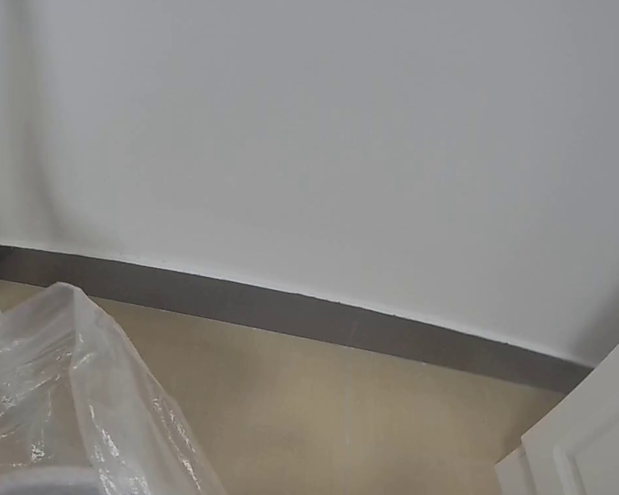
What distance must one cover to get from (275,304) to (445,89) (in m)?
0.40

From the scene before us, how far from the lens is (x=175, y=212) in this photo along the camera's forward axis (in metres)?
0.51

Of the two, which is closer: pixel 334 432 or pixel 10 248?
pixel 334 432

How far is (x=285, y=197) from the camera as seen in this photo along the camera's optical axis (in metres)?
0.49

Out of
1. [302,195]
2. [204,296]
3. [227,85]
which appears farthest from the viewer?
[204,296]

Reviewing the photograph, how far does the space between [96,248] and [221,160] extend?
0.29 meters

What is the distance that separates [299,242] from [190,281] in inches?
7.88

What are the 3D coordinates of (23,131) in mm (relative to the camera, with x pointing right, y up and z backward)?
(-438, 220, -438)

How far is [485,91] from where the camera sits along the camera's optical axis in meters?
0.41

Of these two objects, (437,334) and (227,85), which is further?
(437,334)

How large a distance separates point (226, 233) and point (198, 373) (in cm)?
22.3

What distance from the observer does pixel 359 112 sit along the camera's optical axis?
17.06 inches

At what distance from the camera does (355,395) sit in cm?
51.6

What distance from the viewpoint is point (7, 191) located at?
48.4cm

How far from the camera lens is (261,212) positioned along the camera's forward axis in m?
0.50

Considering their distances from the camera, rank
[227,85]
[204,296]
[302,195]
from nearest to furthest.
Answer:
[227,85], [302,195], [204,296]

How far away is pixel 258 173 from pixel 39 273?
489 mm

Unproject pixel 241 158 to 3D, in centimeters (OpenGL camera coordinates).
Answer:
(-8.9, 12.3, -46.7)

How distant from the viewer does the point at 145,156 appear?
1.527 feet

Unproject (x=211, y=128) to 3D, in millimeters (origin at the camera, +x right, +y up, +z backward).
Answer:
(-125, 163, -449)

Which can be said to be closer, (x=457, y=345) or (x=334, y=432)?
(x=334, y=432)

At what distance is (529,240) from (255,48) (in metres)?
0.46

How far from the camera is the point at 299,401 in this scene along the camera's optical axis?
0.48m
